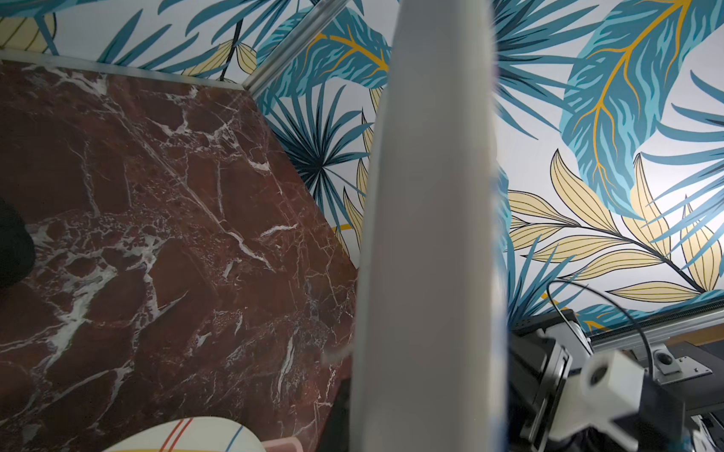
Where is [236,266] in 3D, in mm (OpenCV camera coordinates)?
(-217, 66, 501)

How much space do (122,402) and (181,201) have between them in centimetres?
26.8

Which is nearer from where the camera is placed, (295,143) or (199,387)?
(199,387)

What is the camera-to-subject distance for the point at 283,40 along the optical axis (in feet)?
2.388

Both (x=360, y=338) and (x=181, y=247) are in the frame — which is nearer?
(x=360, y=338)

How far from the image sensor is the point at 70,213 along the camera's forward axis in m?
0.344

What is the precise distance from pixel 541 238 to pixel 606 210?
14.3 centimetres

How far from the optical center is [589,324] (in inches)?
28.80

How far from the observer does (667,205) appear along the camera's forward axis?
60.8cm

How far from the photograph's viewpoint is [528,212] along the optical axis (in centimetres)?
69.4

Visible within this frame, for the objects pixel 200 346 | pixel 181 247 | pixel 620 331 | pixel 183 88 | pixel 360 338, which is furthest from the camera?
pixel 620 331

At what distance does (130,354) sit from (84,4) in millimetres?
433

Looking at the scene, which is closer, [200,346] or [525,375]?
[525,375]

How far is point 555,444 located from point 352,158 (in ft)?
2.223

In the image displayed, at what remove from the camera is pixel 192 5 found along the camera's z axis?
1.605ft

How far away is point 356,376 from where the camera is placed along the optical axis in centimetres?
6.7

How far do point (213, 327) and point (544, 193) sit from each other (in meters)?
0.727

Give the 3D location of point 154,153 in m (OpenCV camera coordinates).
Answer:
(-0.330, -0.109, 0.464)

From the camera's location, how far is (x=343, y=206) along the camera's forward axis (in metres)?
0.841

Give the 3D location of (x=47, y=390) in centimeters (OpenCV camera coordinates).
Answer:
(-29.3, 14.4, 27.3)

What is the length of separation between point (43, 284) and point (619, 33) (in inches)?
37.46

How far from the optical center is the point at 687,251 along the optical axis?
62.4cm

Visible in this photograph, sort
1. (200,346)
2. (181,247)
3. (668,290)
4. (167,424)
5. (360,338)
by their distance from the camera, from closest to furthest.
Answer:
(360,338)
(167,424)
(200,346)
(181,247)
(668,290)
